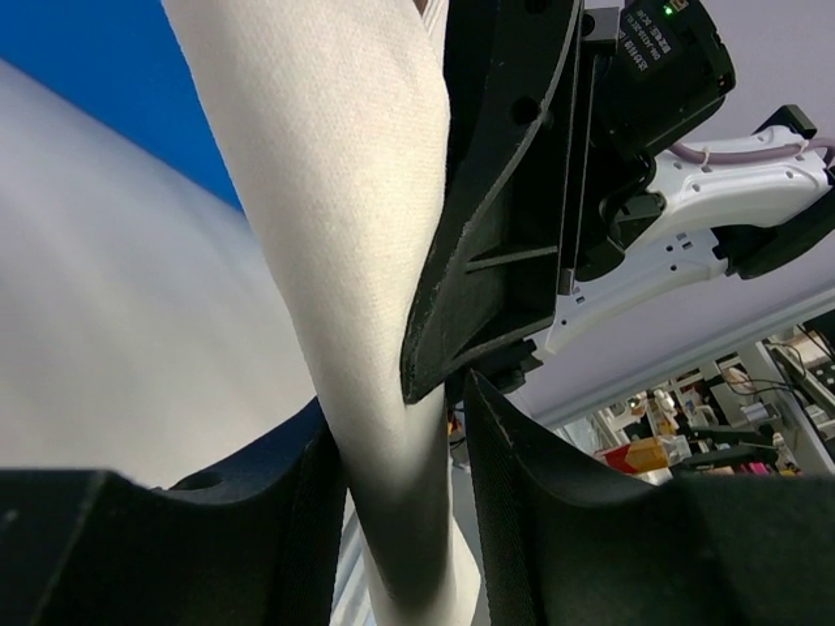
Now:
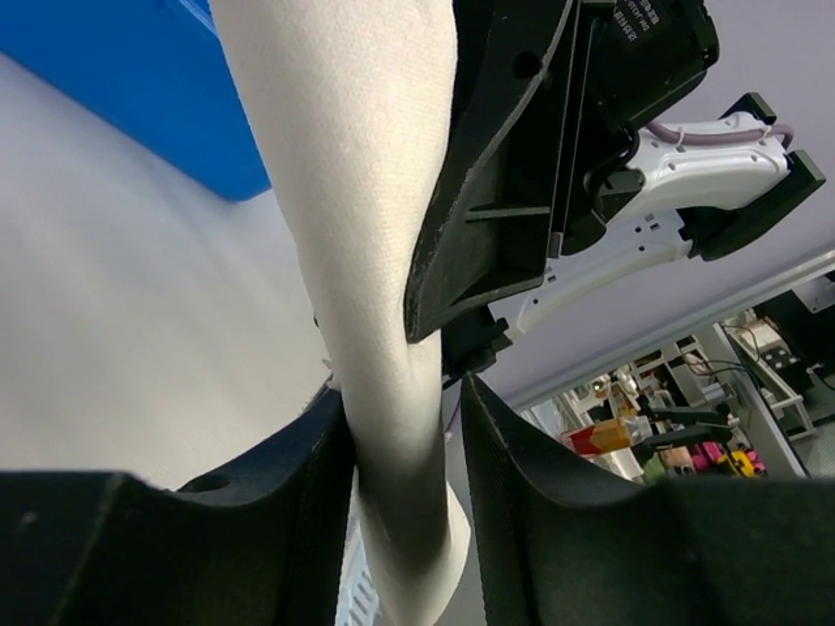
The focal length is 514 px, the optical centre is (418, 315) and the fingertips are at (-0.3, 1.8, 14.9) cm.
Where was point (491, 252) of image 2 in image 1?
[499, 293]
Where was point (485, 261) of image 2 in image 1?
[493, 303]
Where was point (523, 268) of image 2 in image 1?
[533, 307]
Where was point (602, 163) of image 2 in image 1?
[617, 190]
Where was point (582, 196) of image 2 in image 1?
[597, 223]
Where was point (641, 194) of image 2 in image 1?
[662, 218]
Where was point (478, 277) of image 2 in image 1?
[484, 322]
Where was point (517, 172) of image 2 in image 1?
[523, 211]
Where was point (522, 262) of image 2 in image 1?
[531, 302]
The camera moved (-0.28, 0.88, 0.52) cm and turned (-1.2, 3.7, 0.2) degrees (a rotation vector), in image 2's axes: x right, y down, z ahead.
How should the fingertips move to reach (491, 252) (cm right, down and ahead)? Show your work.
In image 1: (499, 293)
Lens distortion: small
With the camera's turn undone = (499, 293) rotated by (1.2, -3.7, -0.2) degrees = (465, 282)
Disparity in y = 282 − 252 = 30 px
Pixels from centre = 282 − 315 = -33 px
Depth = (focal length × move down − pixels from centre × move ahead) ÷ disparity = (514 × 0.88 − (-33) × 0.52) ÷ 30 = (452.32 − (-17.16)) ÷ 30 = 469.48 ÷ 30 = 15.6 cm
Right of the camera = (x − centre x) × depth ÷ focal length = (491 − 418) × 15.6 ÷ 514 = 2.2 cm
Down from the camera = (y − centre y) × depth ÷ focal length = (252 − 315) × 15.6 ÷ 514 = -1.9 cm
Offset = (right, down, depth) − fingertips = (2.2, -1.9, 15.6) − (-0.3, 1.8, 14.9) = (2.5, -3.7, 0.7) cm
Would closing now pinch that exact spot? no
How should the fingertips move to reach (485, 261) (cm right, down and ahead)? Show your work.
In image 1: (493, 303)
Lens distortion: small
With the camera's turn undone = (493, 303) rotated by (1.2, -3.7, -0.2) degrees = (459, 292)
Disparity in y = 292 − 261 = 31 px
Pixels from centre = 292 − 315 = -23 px
Depth = (focal length × move down − pixels from centre × move ahead) ÷ disparity = (514 × 0.88 − (-23) × 0.52) ÷ 31 = (452.32 − (-11.96)) ÷ 31 = 464.28 ÷ 31 = 15.0 cm
Right of the camera = (x − centre x) × depth ÷ focal length = (485 − 418) × 15.0 ÷ 514 = 2.0 cm
Down from the camera = (y − centre y) × depth ÷ focal length = (261 − 315) × 15.0 ÷ 514 = -1.6 cm
Offset = (right, down, depth) − fingertips = (2.0, -1.6, 15.0) − (-0.3, 1.8, 14.9) = (2.3, -3.4, 0.1) cm
Would closing now pinch that exact spot? no
